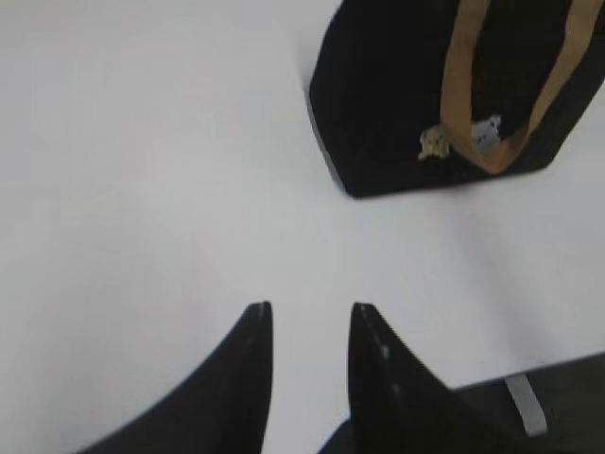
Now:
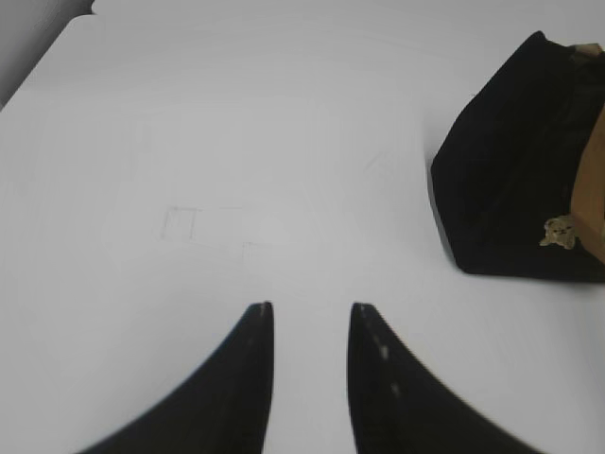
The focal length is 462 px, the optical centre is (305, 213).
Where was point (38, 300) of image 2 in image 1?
out of view
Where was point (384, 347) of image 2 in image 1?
on the gripper
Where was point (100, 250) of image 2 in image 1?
out of view
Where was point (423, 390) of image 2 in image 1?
on the gripper
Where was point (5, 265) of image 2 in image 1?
out of view
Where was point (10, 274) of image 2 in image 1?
out of view
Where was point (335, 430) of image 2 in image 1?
hidden
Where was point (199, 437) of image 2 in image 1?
on the gripper
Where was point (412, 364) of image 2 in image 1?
on the gripper
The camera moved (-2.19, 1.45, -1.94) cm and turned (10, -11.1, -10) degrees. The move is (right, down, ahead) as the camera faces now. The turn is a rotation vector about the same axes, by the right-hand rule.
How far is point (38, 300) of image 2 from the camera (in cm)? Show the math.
Same point in image 1: out of view, so can't triangulate
Estimated depth ≈ 30.4 cm
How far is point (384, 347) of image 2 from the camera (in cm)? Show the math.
Same point in image 1: it moves with the camera, so can't triangulate
Estimated depth ≈ 9.3 cm
